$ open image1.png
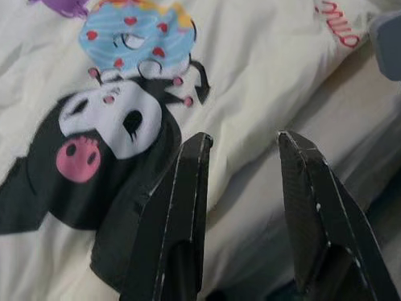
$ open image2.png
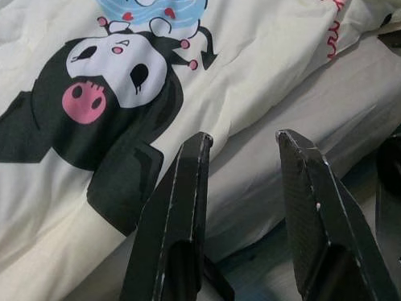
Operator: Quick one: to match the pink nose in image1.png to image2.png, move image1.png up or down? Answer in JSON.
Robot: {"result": "up"}
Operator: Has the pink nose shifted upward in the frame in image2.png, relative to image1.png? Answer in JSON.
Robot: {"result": "yes"}
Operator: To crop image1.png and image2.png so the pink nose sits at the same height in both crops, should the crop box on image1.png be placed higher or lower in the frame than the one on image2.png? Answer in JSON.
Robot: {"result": "lower"}
